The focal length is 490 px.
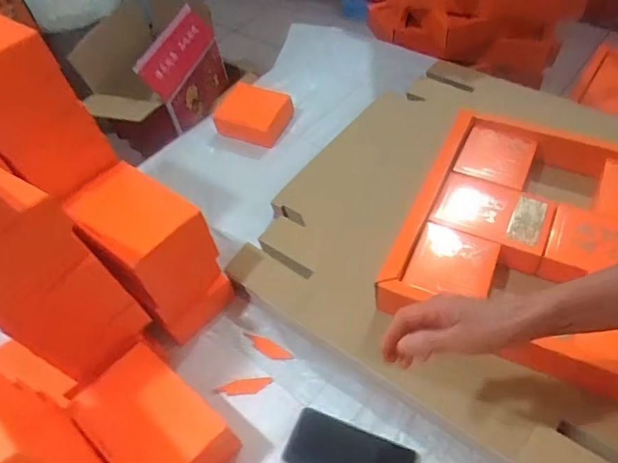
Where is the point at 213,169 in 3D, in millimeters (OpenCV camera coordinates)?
(-209, -137, 1101)

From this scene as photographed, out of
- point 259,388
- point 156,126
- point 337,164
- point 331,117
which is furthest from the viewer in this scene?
point 156,126

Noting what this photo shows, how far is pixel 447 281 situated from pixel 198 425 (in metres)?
0.370

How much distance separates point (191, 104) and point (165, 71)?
0.137 m

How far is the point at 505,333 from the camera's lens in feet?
1.332

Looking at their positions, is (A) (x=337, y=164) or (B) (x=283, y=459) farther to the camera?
(A) (x=337, y=164)

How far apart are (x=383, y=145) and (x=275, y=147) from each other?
0.786 ft

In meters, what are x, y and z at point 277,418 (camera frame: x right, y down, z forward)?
(-0.042, 0.259, 0.683)

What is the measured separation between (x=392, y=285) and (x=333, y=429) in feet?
0.671

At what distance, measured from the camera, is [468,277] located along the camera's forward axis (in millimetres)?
684

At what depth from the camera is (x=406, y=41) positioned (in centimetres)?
141.6

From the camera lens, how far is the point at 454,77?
1.094 meters

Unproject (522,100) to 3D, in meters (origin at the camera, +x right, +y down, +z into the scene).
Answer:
(0.493, -0.302, 1.106)

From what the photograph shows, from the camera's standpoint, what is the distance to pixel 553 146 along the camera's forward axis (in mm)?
809

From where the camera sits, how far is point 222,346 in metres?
0.757

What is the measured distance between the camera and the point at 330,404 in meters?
0.679

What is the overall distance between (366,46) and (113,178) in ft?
2.733

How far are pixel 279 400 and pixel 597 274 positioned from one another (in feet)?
1.493

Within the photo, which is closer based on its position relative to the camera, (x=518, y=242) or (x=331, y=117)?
(x=518, y=242)

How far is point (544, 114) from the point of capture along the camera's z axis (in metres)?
1.137

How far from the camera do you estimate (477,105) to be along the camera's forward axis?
42.24 inches

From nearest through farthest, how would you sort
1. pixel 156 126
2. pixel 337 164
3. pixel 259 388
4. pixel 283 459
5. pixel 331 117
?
pixel 283 459 < pixel 259 388 < pixel 337 164 < pixel 331 117 < pixel 156 126
